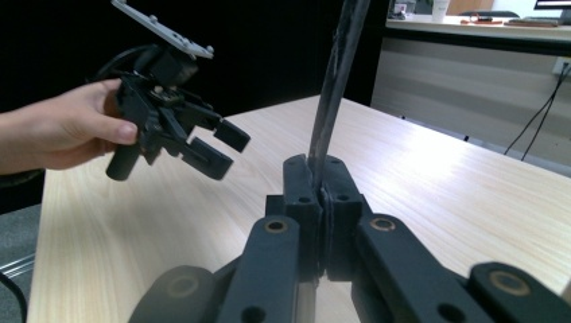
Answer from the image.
Does the gap between the lens and point 455,93 exceed 300 cm?
[A] No
[B] Yes
[A] No
Can you tell how far point 555,178 is from the camera?
[A] 145.9 cm
[B] 39.1 cm
[C] 281.7 cm
[D] 75.6 cm
[B] 39.1 cm
In terms of distance from the camera, does point 19,178 exceed point 205,186?
[A] Yes
[B] No
[B] No
How far does point 247,35 lie from the point of view of this shot?
[A] 19.0 cm
[B] 32.6 cm
[C] 96.6 cm
[D] 56.2 cm
[C] 96.6 cm
Which is nearer to us in this shot, point 434,207 or point 523,84?
[A] point 434,207
[B] point 523,84
[A] point 434,207
how far is it point 205,186 to point 555,178
[A] 47.1 cm
[B] 93.7 cm
[A] 47.1 cm
